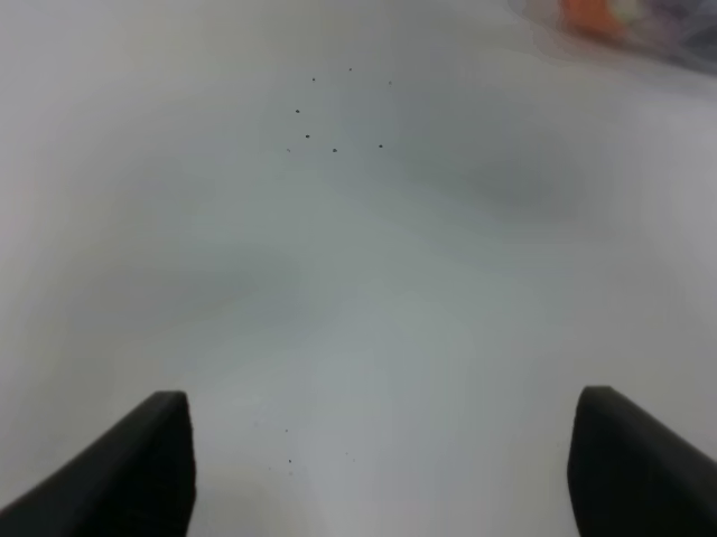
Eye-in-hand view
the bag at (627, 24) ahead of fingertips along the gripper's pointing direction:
0.332 metres
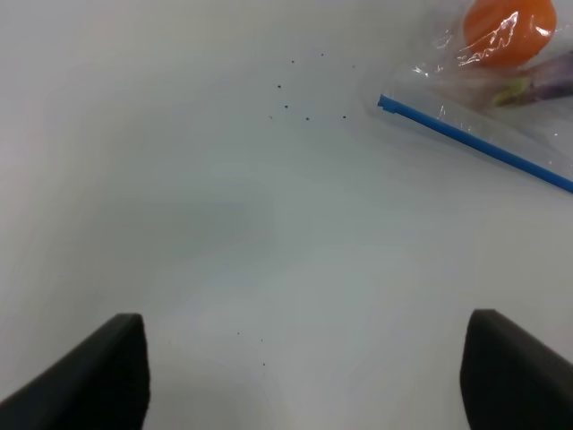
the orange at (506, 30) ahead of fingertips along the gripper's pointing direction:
0.289 metres
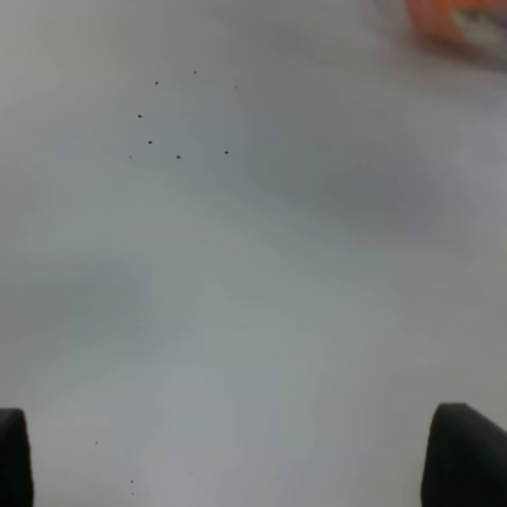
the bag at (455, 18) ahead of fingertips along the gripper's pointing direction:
0.331 metres
